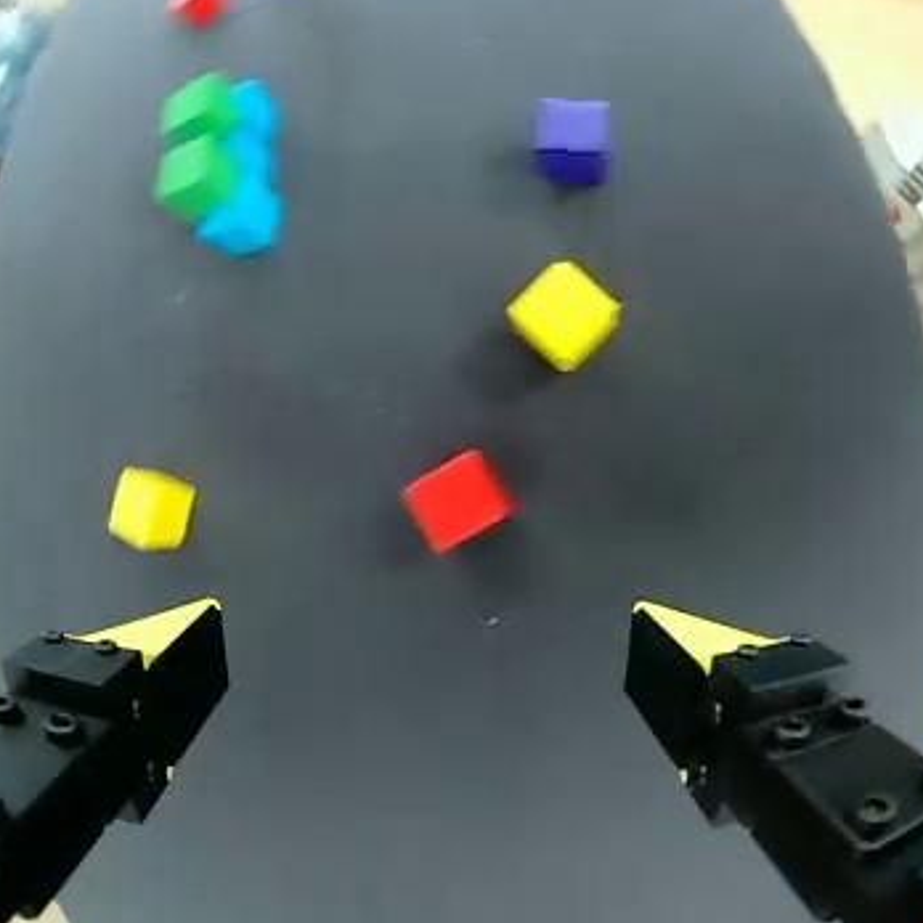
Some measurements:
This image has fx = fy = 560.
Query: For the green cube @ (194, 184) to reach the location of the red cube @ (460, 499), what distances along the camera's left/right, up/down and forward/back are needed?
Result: right 126 mm, then down 145 mm, then back 28 mm
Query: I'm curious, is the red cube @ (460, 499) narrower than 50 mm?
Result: yes
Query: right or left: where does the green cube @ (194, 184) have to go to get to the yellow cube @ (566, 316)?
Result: right
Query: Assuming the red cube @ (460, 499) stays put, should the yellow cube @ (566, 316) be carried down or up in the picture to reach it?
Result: down
